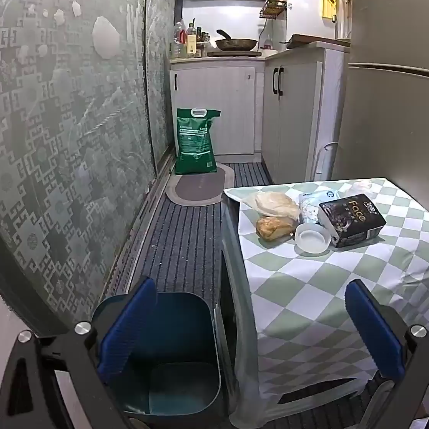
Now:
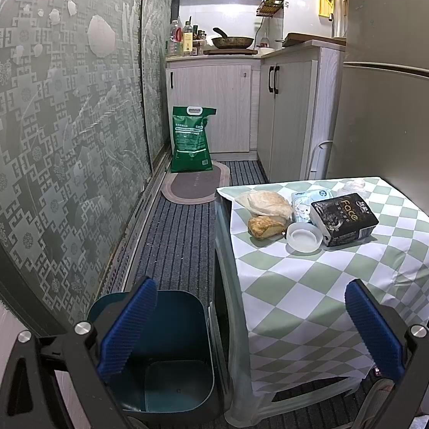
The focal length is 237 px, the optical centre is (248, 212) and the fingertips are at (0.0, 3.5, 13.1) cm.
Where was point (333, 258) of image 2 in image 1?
[342, 258]
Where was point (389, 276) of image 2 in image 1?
[397, 277]
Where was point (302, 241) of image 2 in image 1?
[311, 242]
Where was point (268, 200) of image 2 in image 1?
[276, 201]
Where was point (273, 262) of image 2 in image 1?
[282, 263]
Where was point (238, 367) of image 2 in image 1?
[244, 369]
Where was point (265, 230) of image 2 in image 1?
[274, 231]
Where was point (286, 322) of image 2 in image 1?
[296, 323]
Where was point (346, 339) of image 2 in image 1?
[355, 340]
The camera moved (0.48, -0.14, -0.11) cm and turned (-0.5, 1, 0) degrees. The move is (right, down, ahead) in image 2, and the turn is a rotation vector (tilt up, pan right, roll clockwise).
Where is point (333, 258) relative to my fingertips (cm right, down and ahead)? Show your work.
Match in image 1: (342, 258)
Lens distortion: small
Without the rotation = (342, 258) rotated by (0.5, -1, 0) degrees = (337, 256)
Shift in x = 337 - 333 = 4 px, too small to triangulate
Depth ~ 22.8 cm
Right of the camera ~ 8.7 cm
Down from the camera ~ 4.7 cm
From the fingertips = (right, down, depth) - fingertips = (8.7, 4.7, 22.8) - (0.0, 3.5, 13.1) = (8.7, 1.2, 9.7) cm
Between the fingers? no
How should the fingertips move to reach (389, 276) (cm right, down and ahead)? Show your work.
Match in image 1: (397, 277)
Lens distortion: too large to triangulate
Depth ~ 21.9 cm
Right of the camera ~ 15.5 cm
Down from the camera ~ 7.0 cm
From the fingertips = (right, down, depth) - fingertips = (15.5, 7.0, 21.9) - (0.0, 3.5, 13.1) = (15.5, 3.5, 8.8) cm
Between the fingers? no
